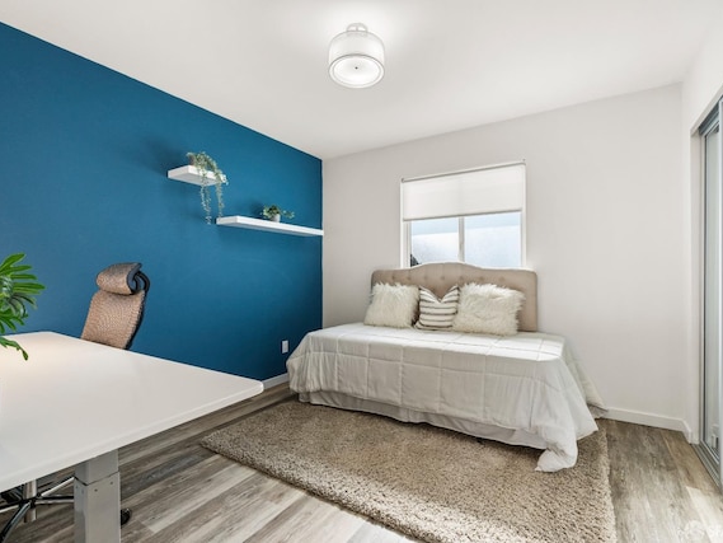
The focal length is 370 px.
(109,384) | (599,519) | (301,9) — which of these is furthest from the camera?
(301,9)

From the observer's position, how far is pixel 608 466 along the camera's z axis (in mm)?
2083

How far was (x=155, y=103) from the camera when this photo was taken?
272 cm

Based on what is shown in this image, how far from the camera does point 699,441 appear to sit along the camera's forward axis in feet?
7.67

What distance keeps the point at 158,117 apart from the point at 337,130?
1.48m

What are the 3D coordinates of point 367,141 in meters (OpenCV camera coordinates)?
(0.07, -1.32, 3.80)

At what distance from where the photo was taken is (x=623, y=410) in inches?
109

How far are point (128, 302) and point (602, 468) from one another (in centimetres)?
254

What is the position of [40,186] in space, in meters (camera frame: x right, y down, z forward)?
(-1.85, -0.49, 2.17)

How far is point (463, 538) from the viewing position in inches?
59.6

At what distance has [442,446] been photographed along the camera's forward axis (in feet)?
7.68

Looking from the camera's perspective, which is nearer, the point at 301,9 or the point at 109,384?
the point at 109,384

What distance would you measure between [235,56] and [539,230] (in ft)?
8.56

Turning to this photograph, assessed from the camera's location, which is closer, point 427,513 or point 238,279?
point 427,513

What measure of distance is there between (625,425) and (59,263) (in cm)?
390

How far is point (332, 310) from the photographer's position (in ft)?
14.1

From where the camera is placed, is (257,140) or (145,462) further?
(257,140)

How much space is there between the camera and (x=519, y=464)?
2115 millimetres

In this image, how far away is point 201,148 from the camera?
3030 mm

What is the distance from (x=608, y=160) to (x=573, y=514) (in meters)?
2.45

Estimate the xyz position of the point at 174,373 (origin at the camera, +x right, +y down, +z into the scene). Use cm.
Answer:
(-54, 29, 109)

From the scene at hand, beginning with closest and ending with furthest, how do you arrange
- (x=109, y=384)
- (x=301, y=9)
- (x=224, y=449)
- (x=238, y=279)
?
(x=109, y=384), (x=301, y=9), (x=224, y=449), (x=238, y=279)

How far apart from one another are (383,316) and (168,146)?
2.21 meters
